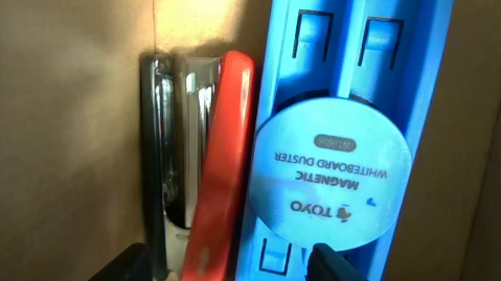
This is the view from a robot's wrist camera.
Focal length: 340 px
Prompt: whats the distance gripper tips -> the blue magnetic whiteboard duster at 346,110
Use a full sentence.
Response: Right now, the blue magnetic whiteboard duster at 346,110 is 2.2in from the gripper tips.

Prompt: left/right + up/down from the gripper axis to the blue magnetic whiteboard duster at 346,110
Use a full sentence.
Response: In the tool frame, pointing the fingers straight at the blue magnetic whiteboard duster at 346,110 calls for a shift of 1.5in right and 1.4in up.

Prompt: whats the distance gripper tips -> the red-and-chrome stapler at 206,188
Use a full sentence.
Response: Right now, the red-and-chrome stapler at 206,188 is 1.3in from the gripper tips.

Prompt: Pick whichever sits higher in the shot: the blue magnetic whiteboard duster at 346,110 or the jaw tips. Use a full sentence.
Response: In the shot, the blue magnetic whiteboard duster at 346,110 appears higher than the jaw tips.

